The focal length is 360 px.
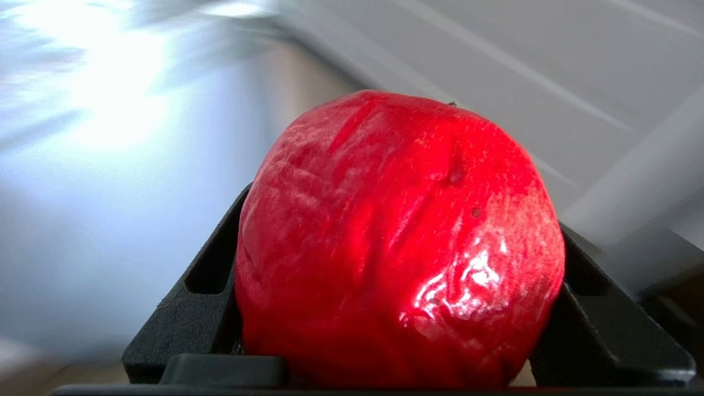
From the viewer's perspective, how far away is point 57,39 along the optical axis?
359 mm

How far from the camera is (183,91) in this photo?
42.1cm

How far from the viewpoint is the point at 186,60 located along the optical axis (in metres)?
0.417

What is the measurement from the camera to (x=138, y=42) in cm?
38.9

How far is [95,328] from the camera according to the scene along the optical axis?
652 millimetres

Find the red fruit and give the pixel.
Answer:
[396,242]

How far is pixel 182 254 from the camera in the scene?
601 mm

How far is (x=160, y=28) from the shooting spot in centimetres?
39.4

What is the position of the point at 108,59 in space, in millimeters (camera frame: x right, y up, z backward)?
(-268, 150, -384)

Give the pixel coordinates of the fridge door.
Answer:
(550, 50)

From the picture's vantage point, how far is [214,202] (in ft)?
1.752

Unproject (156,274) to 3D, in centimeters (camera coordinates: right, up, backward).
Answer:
(-34.2, -13.2, -60.9)
